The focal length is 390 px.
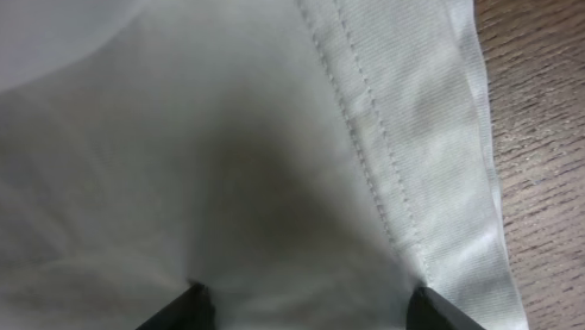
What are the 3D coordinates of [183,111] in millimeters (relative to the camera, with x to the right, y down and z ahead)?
(-23, -11, 82)

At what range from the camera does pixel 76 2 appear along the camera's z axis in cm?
7.4

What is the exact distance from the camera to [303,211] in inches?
3.58

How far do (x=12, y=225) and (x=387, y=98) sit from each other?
8.9 centimetres

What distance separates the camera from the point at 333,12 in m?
0.076

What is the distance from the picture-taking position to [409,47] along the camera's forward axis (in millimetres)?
79

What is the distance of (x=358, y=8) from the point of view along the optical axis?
0.076 m

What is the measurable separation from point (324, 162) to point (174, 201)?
0.116 feet

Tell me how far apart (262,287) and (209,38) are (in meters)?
0.060

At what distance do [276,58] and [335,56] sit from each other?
12mm

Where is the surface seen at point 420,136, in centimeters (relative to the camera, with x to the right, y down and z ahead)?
(2.8, -0.6, 8.4)

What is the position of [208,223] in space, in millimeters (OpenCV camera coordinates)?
(-20, 14, 92)

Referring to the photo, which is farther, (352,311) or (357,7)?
(352,311)

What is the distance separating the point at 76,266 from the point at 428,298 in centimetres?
8.2

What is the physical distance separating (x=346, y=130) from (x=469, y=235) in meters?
0.042

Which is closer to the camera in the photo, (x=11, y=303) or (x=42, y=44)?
(x=42, y=44)

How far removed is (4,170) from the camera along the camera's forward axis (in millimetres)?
85

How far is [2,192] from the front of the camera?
87 millimetres

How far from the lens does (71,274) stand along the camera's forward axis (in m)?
0.095

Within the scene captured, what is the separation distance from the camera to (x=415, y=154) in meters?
0.086
